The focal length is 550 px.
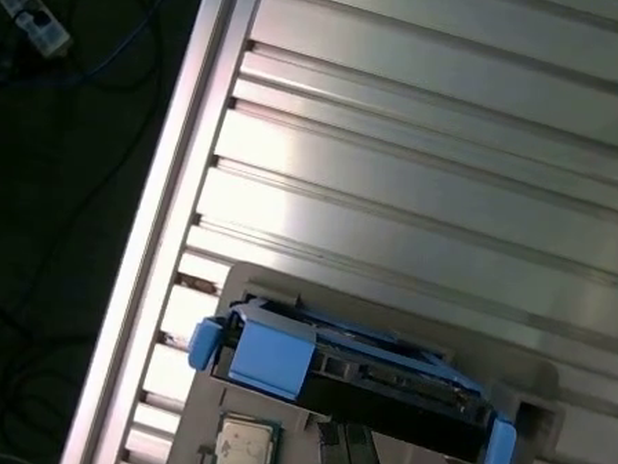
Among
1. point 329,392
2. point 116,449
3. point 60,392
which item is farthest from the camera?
point 60,392

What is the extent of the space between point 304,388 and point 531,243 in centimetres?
21.8

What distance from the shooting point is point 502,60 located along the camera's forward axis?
1.170 ft

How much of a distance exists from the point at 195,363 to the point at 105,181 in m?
1.08

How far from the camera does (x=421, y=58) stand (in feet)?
1.17

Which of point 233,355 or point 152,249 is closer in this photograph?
point 233,355

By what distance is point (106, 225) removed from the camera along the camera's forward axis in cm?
117.1

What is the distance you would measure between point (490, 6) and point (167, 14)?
1.00 metres

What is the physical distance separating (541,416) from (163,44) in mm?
1115

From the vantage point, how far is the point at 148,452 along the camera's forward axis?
0.35 m

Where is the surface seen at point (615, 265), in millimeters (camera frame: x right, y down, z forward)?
(197, 22, 348)

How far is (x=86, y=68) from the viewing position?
1.19m

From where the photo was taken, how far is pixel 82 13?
1200mm

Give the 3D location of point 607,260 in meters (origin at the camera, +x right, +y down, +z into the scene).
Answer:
(0.192, 0.018, 0.348)

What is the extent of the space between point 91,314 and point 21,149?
39.1 cm

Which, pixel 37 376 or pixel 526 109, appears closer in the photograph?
pixel 526 109

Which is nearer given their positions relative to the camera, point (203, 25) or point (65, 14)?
point (203, 25)

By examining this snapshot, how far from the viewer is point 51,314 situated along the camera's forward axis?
1166mm

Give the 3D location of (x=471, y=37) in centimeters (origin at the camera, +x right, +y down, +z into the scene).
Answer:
(10.6, -12.7, 35.8)

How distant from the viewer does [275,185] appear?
35.6cm

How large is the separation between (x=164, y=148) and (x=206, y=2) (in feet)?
0.33

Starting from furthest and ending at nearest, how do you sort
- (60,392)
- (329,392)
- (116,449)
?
(60,392) > (116,449) > (329,392)

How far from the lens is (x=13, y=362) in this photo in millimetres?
1172
